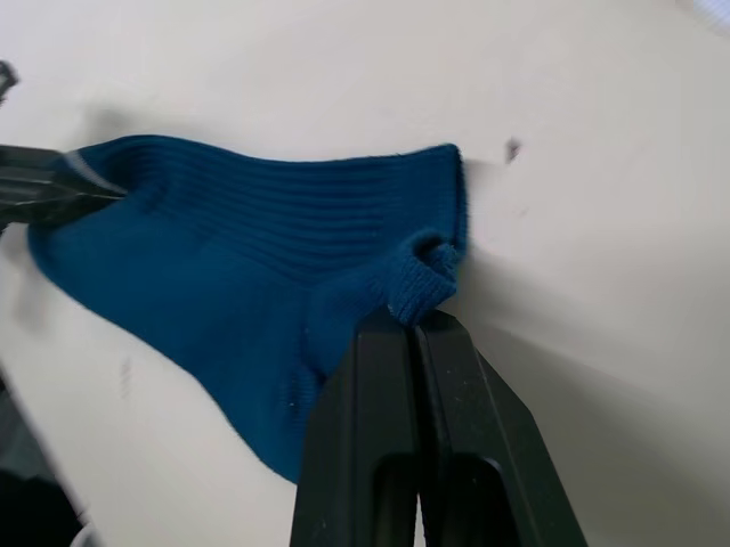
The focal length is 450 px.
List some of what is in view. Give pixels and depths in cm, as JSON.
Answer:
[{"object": "cuff", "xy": [423, 275], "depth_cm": 9.3}]

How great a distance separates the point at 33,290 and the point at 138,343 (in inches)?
3.91

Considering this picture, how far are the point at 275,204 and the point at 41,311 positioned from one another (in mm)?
146

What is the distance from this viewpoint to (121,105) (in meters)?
0.240

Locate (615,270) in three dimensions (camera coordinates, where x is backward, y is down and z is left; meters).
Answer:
(-0.096, 0.000, -0.054)

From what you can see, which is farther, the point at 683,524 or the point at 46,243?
the point at 46,243

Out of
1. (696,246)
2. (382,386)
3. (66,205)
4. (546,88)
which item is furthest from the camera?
(66,205)

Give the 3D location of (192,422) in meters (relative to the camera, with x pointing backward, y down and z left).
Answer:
(-0.139, 0.047, 0.054)

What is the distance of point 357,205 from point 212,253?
61mm

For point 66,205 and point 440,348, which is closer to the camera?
point 440,348

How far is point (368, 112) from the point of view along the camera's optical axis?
0.144 metres

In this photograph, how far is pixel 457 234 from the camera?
0.367 ft

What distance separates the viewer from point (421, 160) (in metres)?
0.124

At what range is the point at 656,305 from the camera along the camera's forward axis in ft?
0.298

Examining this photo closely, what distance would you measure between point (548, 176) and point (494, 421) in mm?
70

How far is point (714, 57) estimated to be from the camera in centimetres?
10.1

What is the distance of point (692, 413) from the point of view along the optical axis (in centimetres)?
8.3

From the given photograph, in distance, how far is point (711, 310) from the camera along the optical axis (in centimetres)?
8.6
